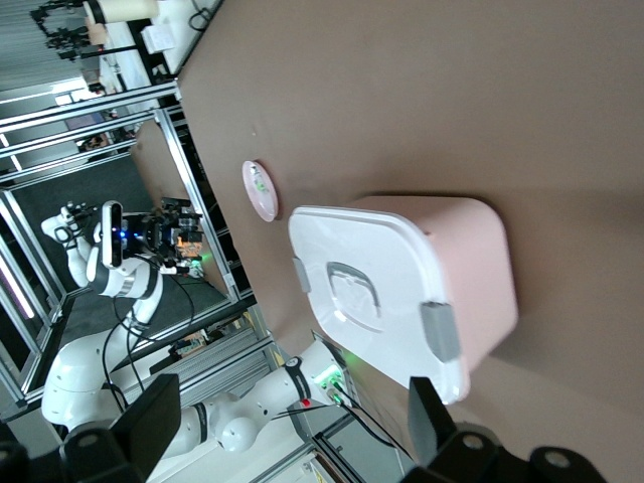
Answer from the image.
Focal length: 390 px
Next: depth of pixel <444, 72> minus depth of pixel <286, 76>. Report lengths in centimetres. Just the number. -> -31.3
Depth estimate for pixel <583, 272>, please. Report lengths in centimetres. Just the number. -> 40.6
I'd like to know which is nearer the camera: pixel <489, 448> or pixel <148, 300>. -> pixel <489, 448>
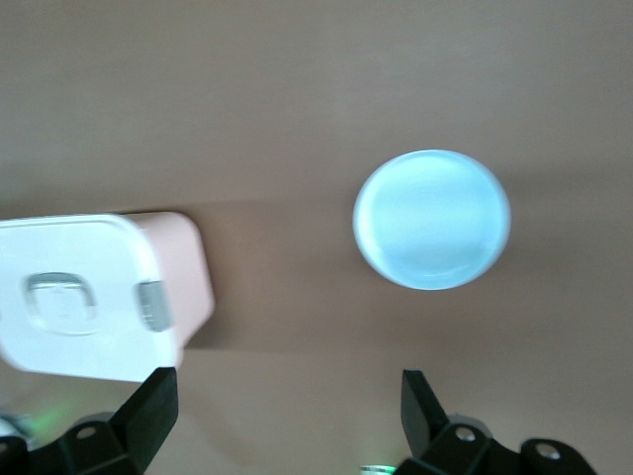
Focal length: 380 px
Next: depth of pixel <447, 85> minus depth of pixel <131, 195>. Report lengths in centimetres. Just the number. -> -18.2
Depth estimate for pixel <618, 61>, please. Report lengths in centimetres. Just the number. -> 39.9
